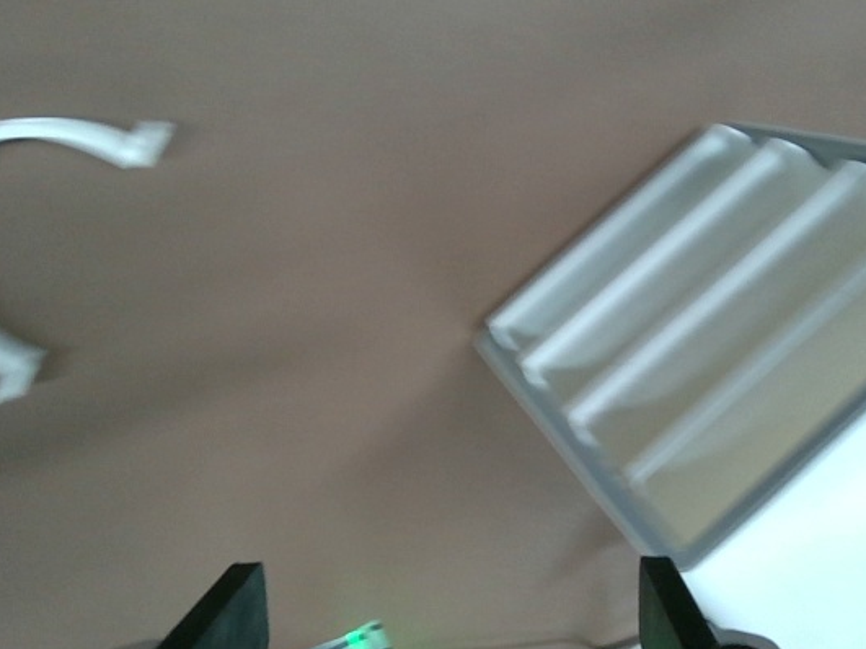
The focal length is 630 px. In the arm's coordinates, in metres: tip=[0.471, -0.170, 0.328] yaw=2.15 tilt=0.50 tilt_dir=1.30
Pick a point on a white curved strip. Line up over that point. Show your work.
White curved strip: pixel (51, 131)
Where the gripper would land: (316, 229)
Offset right in the picture: about -0.139 m
Offset up in the picture: about 0.079 m
Picture right, in the arm's axes = (cos(yaw), sin(yaw)) = (cos(2.15), sin(2.15)) = (-0.547, 0.837)
Picture up, in the arm's axes = (-sin(yaw), cos(yaw)) = (-0.837, -0.547)
Move = offset right * picture right + offset up * picture up = -0.139 * (-0.547, 0.837) + 0.079 * (-0.837, -0.547) = (0.010, -0.160) m
Goal = tip + move = (0.471, -0.170) + (0.010, -0.160) = (0.481, -0.330) m
Distance to move = sqrt(0.010^2 + (-0.160)^2) = 0.160 m
Lined up before the move (within 0.02 m)? 0.160 >= 0.02, so no
